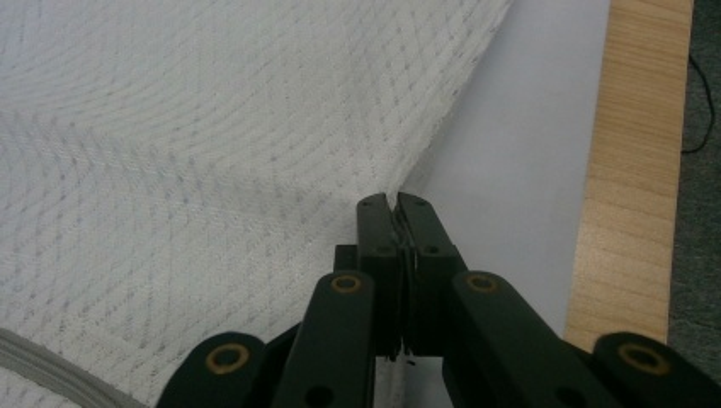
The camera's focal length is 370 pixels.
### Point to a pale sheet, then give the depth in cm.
(x=529, y=162), 14.0 cm

